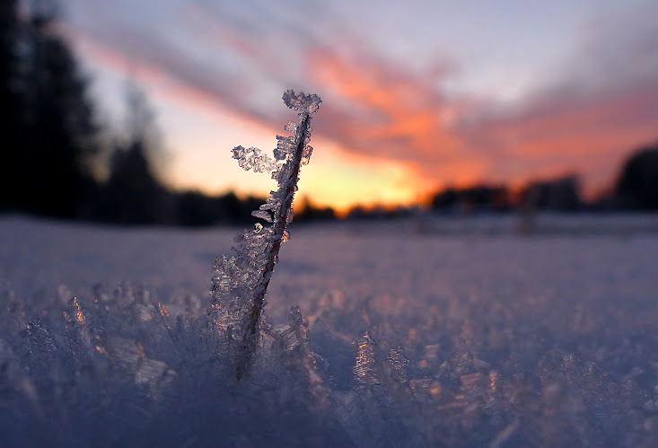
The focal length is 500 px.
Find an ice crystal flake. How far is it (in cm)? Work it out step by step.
Location: (365, 360)
Edges: (364, 334), (366, 383)
Apparent size = sqrt((366 - 364)^2 + (383 - 334)^2) = 49 px
Physical size: about 1.0 cm
Depth = focal length * physical size / apparent size = 500 * 1.0 / 49 = 10.2 cm
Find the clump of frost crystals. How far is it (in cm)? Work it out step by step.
Location: (260, 241)
Edges: (236, 375), (301, 92)
Apparent size = sqrt((301 - 236)^2 + (375 - 92)^2) = 290 px
Physical size: about 5.6 cm
Depth = focal length * physical size / apparent size = 500 * 5.6 / 290 = 9.7 cm
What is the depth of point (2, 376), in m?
0.082
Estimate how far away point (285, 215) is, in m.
0.095
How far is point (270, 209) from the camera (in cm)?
9.5
